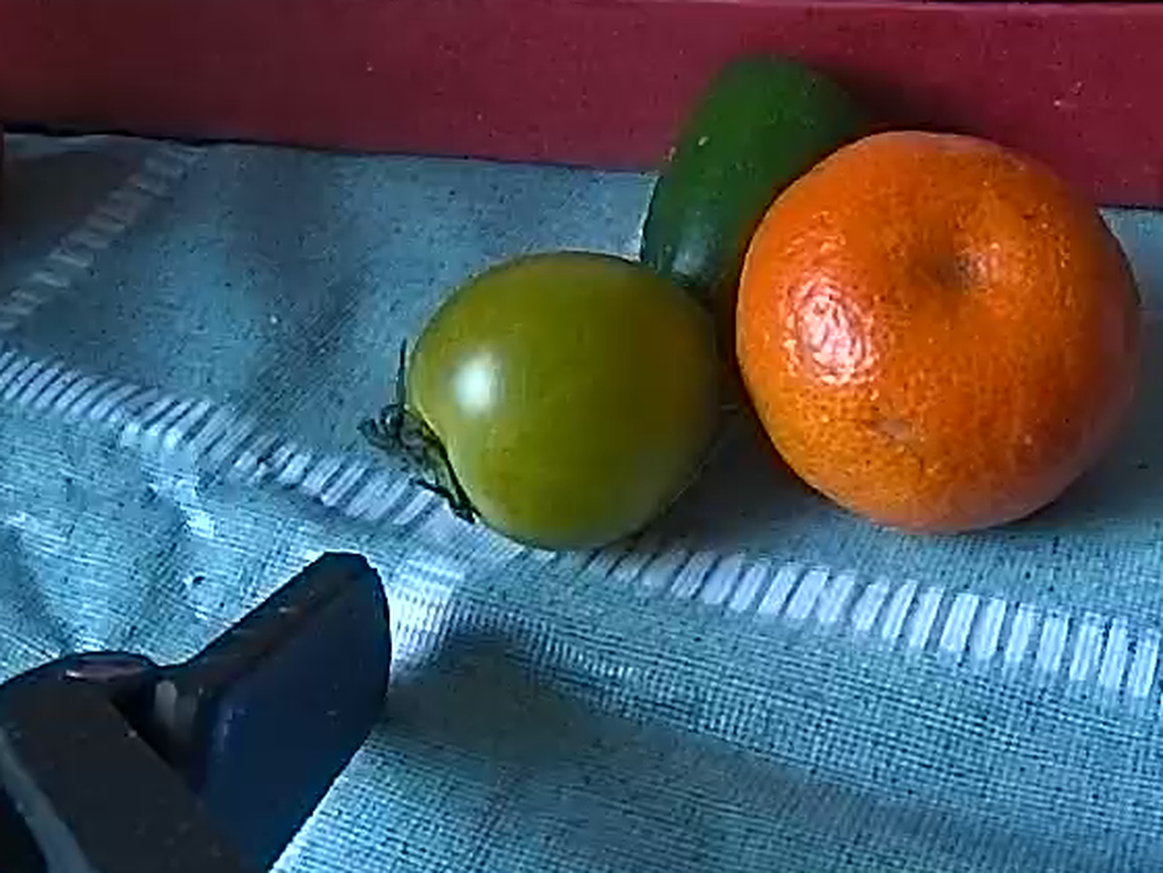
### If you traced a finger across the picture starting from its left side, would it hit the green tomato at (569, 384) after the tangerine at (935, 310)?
No.

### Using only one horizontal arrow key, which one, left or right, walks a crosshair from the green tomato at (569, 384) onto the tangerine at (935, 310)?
Right.

